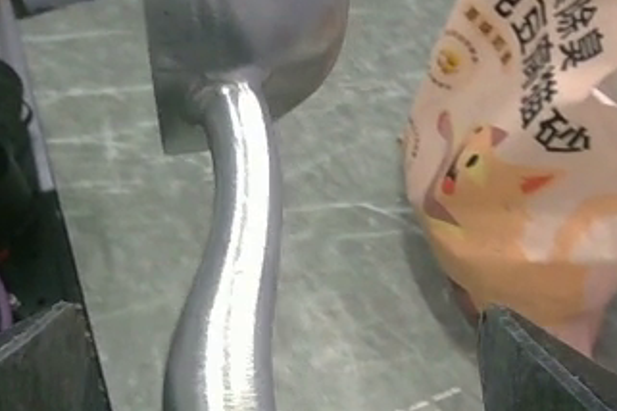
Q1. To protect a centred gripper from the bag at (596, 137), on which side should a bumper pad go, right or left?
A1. right

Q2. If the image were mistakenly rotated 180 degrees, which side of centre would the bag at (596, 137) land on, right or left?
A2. left

